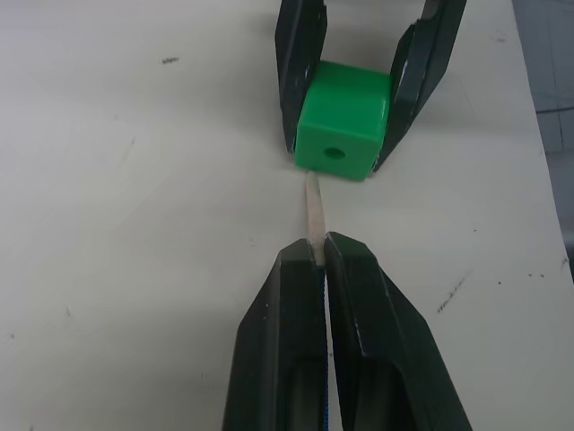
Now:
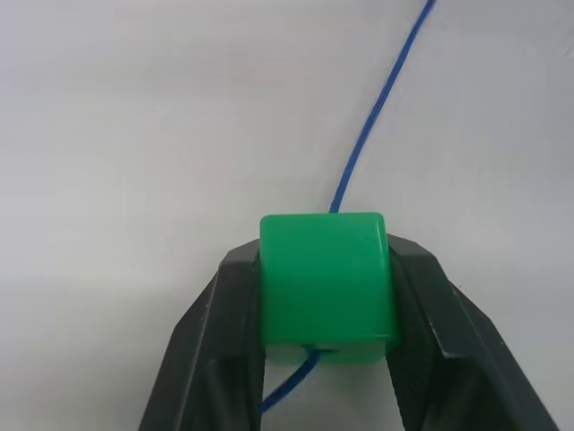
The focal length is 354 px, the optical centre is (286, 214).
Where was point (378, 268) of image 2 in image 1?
moved
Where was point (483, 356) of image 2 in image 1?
on the gripper
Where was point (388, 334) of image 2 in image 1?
on the gripper
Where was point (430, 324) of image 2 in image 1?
on the gripper
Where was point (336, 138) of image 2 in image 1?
out of view
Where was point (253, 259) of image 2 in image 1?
on the gripper
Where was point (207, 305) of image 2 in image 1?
on the gripper
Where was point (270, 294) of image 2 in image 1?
moved
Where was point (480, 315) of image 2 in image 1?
on the gripper
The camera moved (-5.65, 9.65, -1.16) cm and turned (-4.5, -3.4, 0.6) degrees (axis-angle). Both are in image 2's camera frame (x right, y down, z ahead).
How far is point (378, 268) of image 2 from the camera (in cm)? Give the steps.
Match in image 1: it moved, so can't triangulate
Depth by eye ≈ 7.4 cm
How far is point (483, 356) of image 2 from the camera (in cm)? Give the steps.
Match in image 1: it moves with the camera, so can't triangulate
Depth by eye ≈ 5.8 cm
